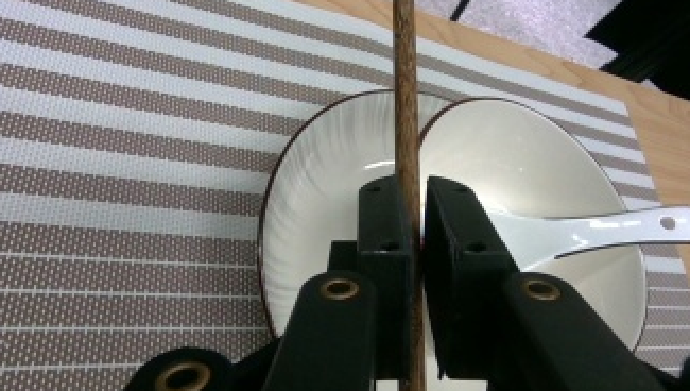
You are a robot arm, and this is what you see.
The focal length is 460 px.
**Question:** Estimate the distance between the camera and the dark wooden chopstick near (404, 86). I need it in cm.
**Answer:** 11.1 cm

**Question:** How far from the camera would you say the saucer near (317, 196) is in cm?
**Answer:** 21.1 cm

**Question:** Say the depth of the spot at (364, 132). I need it in cm.
**Answer:** 22.7 cm

**Question:** From the camera's point of view, which is nearer: the spot at (100, 351) or the spot at (463, 81)?
**Answer:** The spot at (100, 351)

**Question:** Work out how much farther the spot at (156, 347) lies from the camera than the spot at (406, 37) does. I need it in cm.
**Answer:** 5.4 cm

